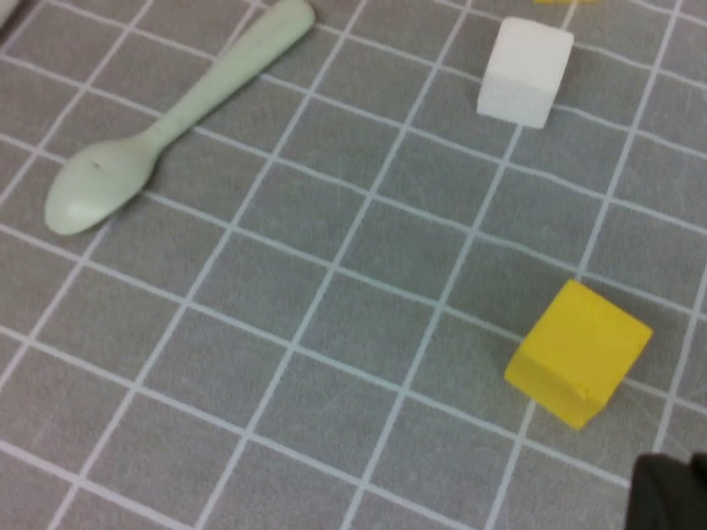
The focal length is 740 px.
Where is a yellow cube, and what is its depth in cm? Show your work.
Location: (577, 354)
Edge pixels: (542, 404), (612, 304)
Apparent size = √((612 − 542)² + (404 − 304)²) = 122 px
True size ≈ 4.6 cm
Distance = focal length × true size / apparent size = 740 × 4.6 / 122 = 27.9 cm
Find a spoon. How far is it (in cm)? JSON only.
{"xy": [107, 171], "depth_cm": 30.6}
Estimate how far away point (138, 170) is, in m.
0.312
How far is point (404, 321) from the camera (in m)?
0.299
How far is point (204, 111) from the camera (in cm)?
33.4
